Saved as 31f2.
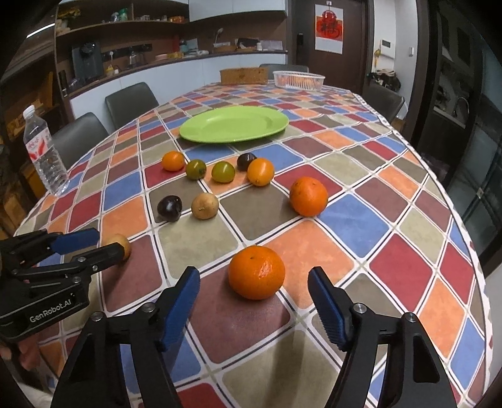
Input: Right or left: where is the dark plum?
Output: left
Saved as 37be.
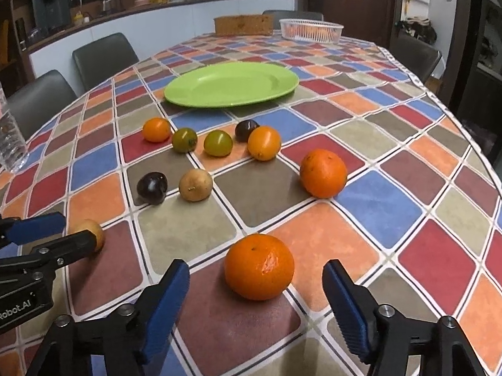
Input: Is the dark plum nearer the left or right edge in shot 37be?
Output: left
